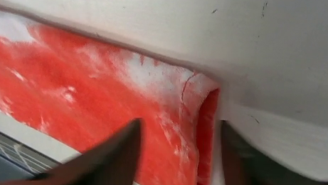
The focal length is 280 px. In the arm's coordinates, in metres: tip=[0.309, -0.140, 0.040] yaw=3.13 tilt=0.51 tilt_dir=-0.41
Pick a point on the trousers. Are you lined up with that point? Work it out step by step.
Trousers: pixel (107, 93)
Where the gripper would land: (189, 116)
Offset right in the picture ≈ -0.070 m
Offset up in the picture ≈ -0.016 m (measured parallel to the ground, though from here the point appears above the landing spot)
Picture right, in the arm's axes = (cos(yaw), sin(yaw)) = (cos(3.13), sin(3.13)) = (-1.000, 0.012)
Picture up, in the arm's axes = (-sin(yaw), cos(yaw)) = (-0.012, -1.000)
Move = offset right · picture right + offset up · picture up = -0.070 · (-1.000, 0.012) + (-0.016) · (-0.012, -1.000) = (0.070, 0.015) m
New position = tip + move = (0.309, -0.140) + (0.070, 0.015) = (0.379, -0.125) m
Length of the move = √(0.070² + 0.015²) = 0.072 m
Lined up (within 0.02 m)? 0.072 ≥ 0.02, so no
